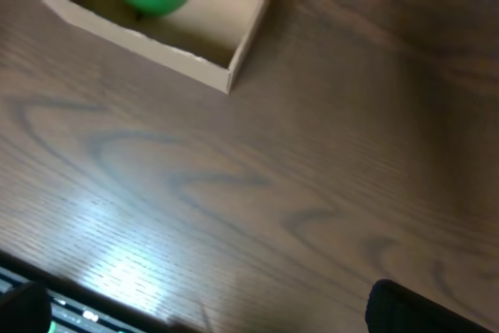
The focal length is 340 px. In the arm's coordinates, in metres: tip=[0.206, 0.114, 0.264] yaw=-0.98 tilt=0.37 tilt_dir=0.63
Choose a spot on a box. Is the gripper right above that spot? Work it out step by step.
Box: pixel (196, 40)
Where the gripper would land: (211, 200)
Offset right in the picture ≈ -0.018 m
Offset up in the picture ≈ 0.171 m
Picture right, in the arm's axes = (cos(yaw), sin(yaw)) = (cos(-0.98), sin(-0.98)) = (0.557, -0.830)
Picture up, in the arm's axes = (-sin(yaw), cos(yaw)) = (0.830, 0.557)
Move = offset right × picture right + offset up × picture up = -0.018 × (0.557, -0.830) + 0.171 × (0.830, 0.557) = (0.132, 0.110) m
Target = tip + move = (0.206, 0.114) + (0.132, 0.110) = (0.338, 0.224) m
Distance to move = √(0.132² + 0.110²) = 0.172 m
Lined up (within 0.02 m)? 0.172 ≥ 0.02, so no
